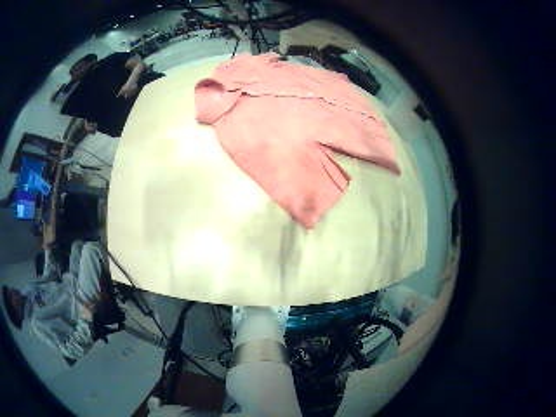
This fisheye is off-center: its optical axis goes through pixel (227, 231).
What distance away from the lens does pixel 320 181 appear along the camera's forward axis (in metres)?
0.201

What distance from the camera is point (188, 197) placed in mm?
252

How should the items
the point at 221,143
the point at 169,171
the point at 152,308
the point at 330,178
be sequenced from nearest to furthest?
the point at 330,178, the point at 221,143, the point at 169,171, the point at 152,308

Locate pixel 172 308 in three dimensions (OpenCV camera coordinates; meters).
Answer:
(-0.207, 0.294, 0.427)

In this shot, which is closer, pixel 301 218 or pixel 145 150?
pixel 301 218

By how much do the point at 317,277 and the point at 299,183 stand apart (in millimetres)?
185

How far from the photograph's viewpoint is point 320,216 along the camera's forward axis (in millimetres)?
208

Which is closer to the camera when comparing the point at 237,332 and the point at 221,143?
the point at 237,332

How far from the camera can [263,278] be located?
234 millimetres

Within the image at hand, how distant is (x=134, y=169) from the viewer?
275 millimetres

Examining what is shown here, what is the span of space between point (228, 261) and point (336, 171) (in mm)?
273

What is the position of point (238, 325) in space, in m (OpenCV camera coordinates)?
(0.024, 0.196, 0.232)

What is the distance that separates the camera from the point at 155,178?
0.866 ft

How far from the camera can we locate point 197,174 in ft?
0.812

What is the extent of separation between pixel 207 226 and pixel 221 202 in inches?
2.11

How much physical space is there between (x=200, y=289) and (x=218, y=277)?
0.049m

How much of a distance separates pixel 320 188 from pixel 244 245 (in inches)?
7.07

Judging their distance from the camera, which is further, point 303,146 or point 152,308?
point 152,308

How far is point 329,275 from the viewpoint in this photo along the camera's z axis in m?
0.212

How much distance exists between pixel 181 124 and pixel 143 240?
0.299 metres

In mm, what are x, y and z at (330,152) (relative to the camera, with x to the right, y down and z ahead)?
(215, -165, 195)

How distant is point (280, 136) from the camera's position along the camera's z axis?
213 mm

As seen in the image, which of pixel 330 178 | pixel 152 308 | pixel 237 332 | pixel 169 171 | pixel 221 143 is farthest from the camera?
pixel 152 308
